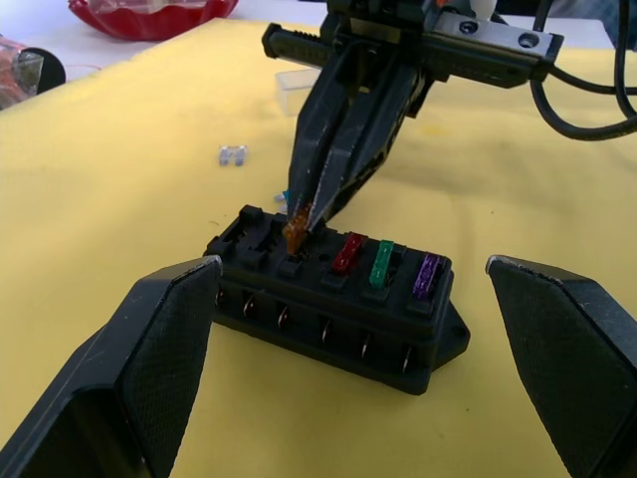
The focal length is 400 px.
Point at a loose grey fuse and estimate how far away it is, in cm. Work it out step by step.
Location: (233, 154)
Edge pixels: (218, 155), (246, 155)
Apparent size = 246 − 218 = 28 px
Real size ≈ 1.8 cm
Distance from the camera = focal length × real size ÷ apparent size = 400 × 1.8 ÷ 28 = 25.7 cm
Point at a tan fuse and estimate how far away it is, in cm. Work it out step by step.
Location: (296, 233)
Edge pixels: (291, 254), (297, 210)
Apparent size = √((297 − 291)² + (254 − 210)²) = 44 px
Real size ≈ 1.6 cm
Distance from the camera = focal length × real size ÷ apparent size = 400 × 1.6 ÷ 44 = 14.5 cm
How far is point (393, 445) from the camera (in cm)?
12.2
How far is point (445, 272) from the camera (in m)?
0.14
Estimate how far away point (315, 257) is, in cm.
14.4
